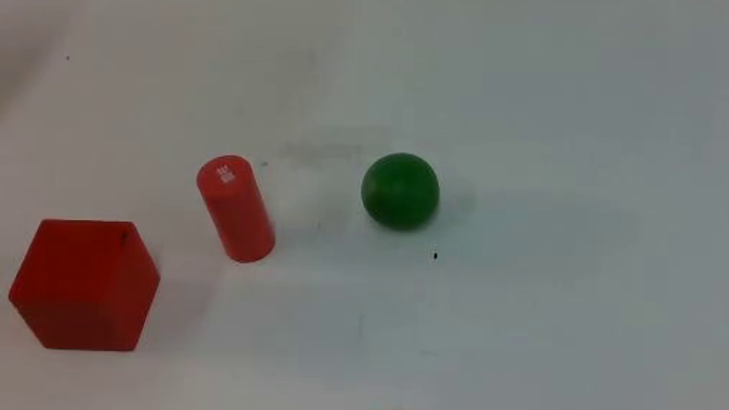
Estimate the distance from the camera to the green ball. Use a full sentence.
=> From the viewpoint of this photo, the green ball is 48 cm away.
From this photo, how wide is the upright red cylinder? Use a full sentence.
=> Side to side, the width of the upright red cylinder is about 3 cm.
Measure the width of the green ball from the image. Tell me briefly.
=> The green ball measures 4 cm across.
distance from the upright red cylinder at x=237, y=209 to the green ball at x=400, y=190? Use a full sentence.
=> distance from the upright red cylinder to the green ball is roughly 9 cm
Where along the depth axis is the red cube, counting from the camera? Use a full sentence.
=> In this image, the depth of the red cube is roughly 42 cm.
